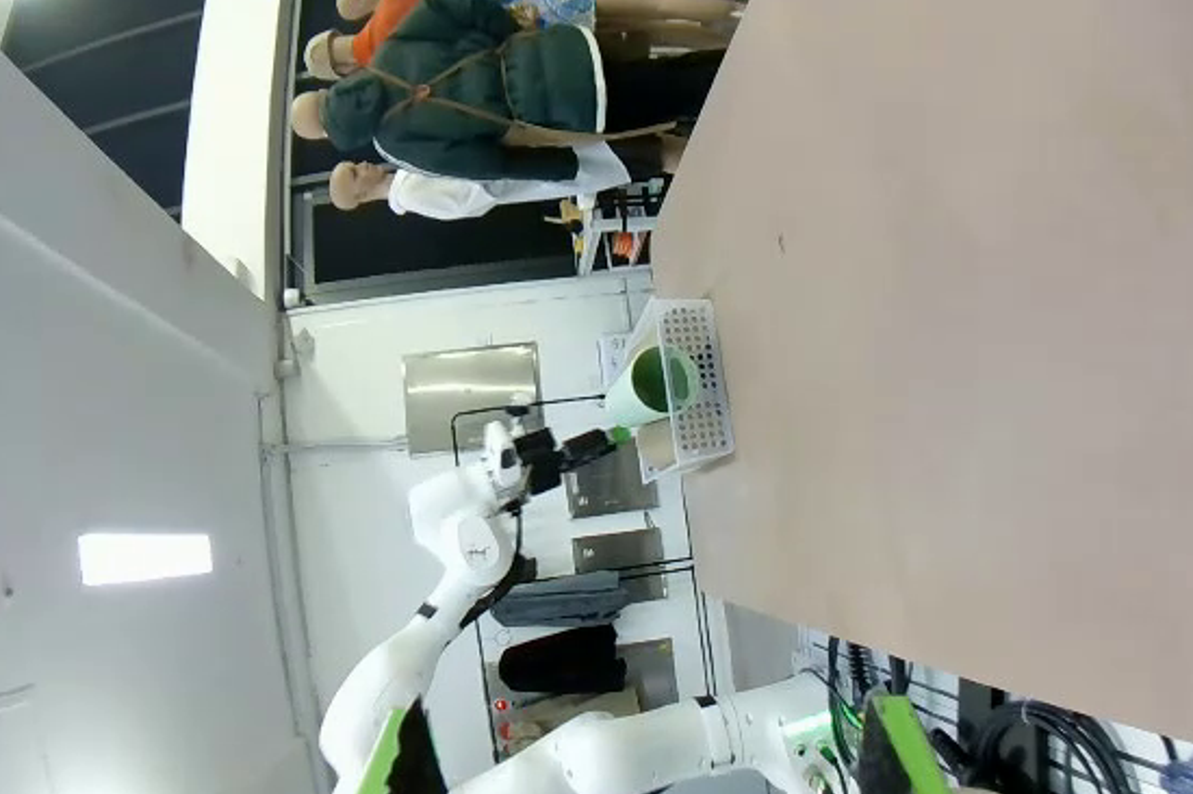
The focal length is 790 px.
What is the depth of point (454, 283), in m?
4.42
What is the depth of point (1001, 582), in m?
0.41
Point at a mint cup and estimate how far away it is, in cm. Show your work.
Location: (638, 395)
Endpoints: (635, 355), (663, 417)
Apparent size = √((663 - 635)² + (417 - 355)²) = 68 px
Real size ≈ 9.1 cm
Depth = focal length × real size / apparent size = 790 × 9.1 / 68 = 105.7 cm
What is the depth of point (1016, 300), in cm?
36.8
